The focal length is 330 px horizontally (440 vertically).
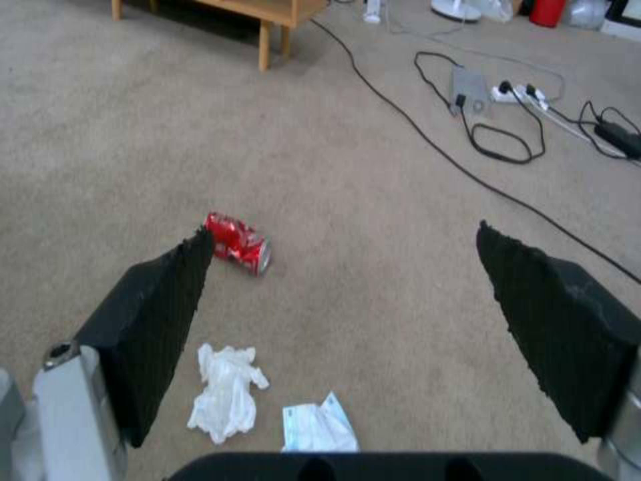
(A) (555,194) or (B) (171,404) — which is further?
(A) (555,194)

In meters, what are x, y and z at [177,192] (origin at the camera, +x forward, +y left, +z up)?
(0.727, 0.320, 0.081)

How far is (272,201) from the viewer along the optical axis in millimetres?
746

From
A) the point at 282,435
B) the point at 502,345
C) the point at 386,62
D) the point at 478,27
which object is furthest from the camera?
the point at 478,27

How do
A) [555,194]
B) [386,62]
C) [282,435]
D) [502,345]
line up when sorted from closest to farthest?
1. [282,435]
2. [502,345]
3. [555,194]
4. [386,62]

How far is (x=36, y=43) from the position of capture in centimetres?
111.8

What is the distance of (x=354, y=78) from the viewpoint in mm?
1260

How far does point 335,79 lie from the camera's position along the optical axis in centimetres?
123.0

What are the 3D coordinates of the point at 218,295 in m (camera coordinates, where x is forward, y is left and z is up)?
(0.570, 0.178, -0.073)

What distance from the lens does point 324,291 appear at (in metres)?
0.603

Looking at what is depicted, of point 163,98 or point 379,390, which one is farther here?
point 163,98

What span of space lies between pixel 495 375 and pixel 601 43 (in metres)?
2.450

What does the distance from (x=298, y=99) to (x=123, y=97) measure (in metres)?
0.529

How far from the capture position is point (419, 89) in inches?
49.91

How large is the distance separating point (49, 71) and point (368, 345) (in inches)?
45.63

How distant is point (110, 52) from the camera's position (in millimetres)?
1149

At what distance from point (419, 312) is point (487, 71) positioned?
126.2 centimetres

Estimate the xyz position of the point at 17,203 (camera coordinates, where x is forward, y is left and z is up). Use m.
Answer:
(0.649, 0.606, 0.055)

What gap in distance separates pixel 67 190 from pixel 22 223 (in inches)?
3.71

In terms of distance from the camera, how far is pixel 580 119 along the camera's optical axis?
1250 millimetres

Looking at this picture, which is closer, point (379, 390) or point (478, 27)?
point (379, 390)

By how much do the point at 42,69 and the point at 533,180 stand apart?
151.4 centimetres

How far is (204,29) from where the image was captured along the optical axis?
4.595ft
